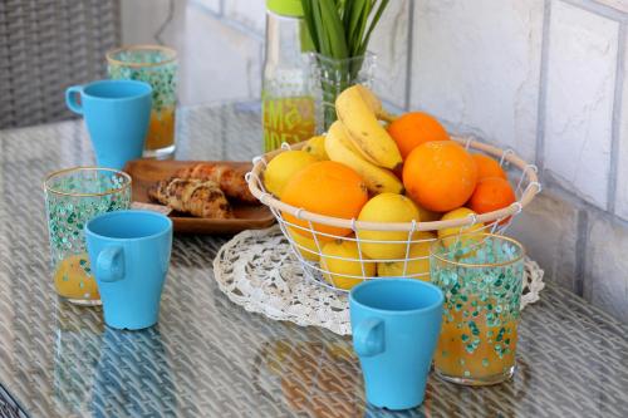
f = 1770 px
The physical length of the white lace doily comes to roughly 0.3 metres.
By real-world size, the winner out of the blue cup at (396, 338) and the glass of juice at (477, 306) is the glass of juice.
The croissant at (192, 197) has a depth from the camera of 2.0 metres.
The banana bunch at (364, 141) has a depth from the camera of 1.8 metres.
